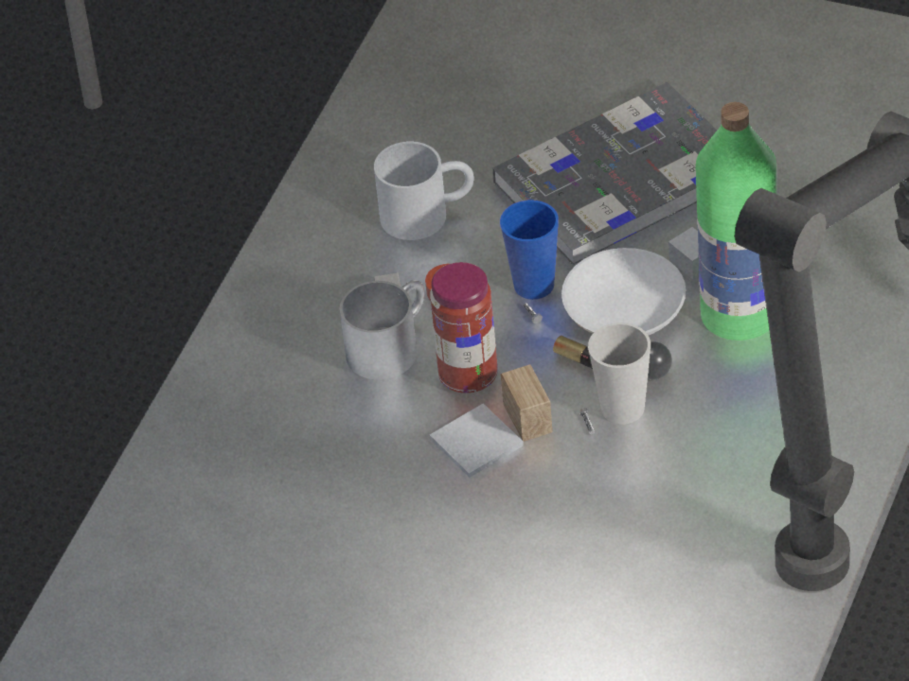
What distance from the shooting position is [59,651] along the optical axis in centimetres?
410.3

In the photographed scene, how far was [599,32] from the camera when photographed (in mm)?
4717

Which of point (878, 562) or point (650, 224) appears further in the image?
point (878, 562)

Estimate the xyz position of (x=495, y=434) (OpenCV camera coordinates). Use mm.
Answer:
(45, 104, 4263)

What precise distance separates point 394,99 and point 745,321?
1.921ft

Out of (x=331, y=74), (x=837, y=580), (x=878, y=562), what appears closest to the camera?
(x=837, y=580)

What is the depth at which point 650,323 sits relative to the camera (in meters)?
4.368

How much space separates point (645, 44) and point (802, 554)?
0.867 metres

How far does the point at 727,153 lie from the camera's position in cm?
416.6

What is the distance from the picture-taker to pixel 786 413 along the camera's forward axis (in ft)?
12.780

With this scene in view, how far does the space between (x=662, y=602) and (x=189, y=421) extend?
1.945 feet

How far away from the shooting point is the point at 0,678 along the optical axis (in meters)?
4.082

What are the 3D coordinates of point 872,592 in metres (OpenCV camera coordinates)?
(0.554, 0.334, 5.128)

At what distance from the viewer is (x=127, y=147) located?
5824 millimetres

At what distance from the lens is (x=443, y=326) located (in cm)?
424.3

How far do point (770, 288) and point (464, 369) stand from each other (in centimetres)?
63.1

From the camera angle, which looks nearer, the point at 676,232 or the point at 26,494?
the point at 676,232
